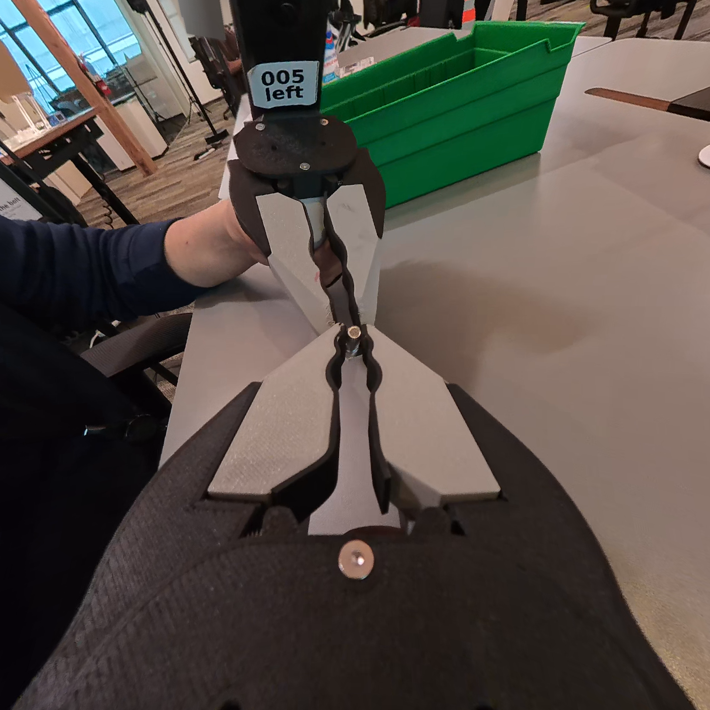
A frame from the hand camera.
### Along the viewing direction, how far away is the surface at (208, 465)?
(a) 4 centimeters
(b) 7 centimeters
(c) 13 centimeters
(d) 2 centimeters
b

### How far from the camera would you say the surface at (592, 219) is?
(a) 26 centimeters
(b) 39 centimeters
a

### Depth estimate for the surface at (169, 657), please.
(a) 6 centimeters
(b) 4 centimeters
b

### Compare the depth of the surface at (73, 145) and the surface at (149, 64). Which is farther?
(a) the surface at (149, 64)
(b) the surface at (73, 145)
a

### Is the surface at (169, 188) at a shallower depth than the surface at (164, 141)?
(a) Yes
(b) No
a

